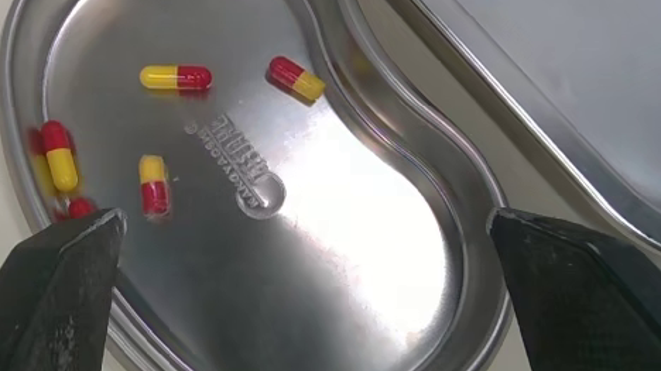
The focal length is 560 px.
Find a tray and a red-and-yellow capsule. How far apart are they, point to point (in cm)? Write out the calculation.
Tray: pixel (321, 250), depth ≈ 17.2 cm
Red-and-yellow capsule: pixel (286, 74), depth ≈ 18.4 cm
Difference across the image ≈ 5.8 cm
Depth difference = 18.4 - 17.2 = 1.2 cm
Distance = √(difference across the image² + depth difference²) = √(5.8² + 1.2²) = 5.9 cm
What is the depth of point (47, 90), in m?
0.180
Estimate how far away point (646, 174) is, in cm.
17.9
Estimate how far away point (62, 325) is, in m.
0.071
